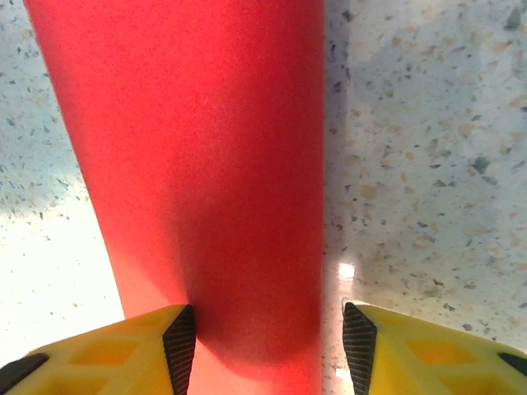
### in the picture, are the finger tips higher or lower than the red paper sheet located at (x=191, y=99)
lower

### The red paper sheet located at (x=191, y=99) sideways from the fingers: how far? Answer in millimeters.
left 20 mm

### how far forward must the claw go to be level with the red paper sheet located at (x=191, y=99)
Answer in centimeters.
1.4 cm

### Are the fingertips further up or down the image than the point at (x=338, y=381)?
up

